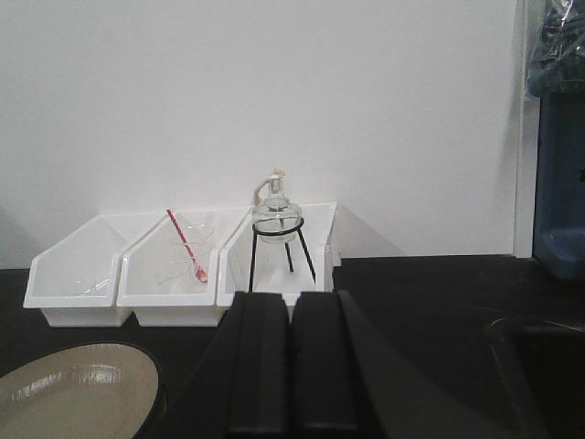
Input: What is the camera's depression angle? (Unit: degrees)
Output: 23 deg.
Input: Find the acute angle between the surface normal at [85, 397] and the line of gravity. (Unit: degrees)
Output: 8 deg.
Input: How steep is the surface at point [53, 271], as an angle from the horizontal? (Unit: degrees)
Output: 85 deg.
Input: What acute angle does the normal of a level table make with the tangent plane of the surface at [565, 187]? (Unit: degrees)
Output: 2 deg.
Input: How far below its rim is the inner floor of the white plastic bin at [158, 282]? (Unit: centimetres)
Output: 9.5 centimeters.
